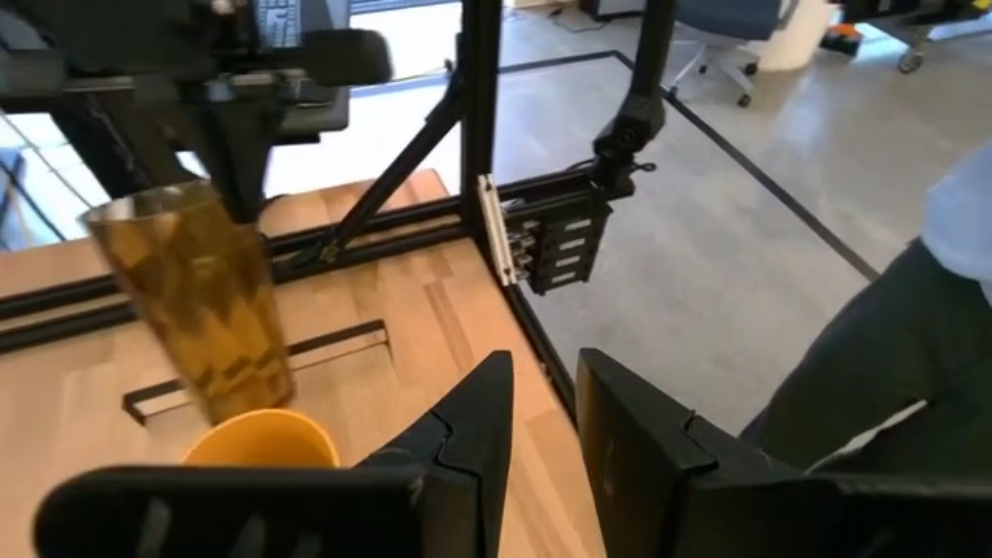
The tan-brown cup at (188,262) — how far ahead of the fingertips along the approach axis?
18.4cm.
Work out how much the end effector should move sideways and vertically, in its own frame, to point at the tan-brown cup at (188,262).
19.6cm left / 3.3cm down.
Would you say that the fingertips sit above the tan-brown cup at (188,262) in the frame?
No.
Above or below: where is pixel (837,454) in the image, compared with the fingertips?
Below.
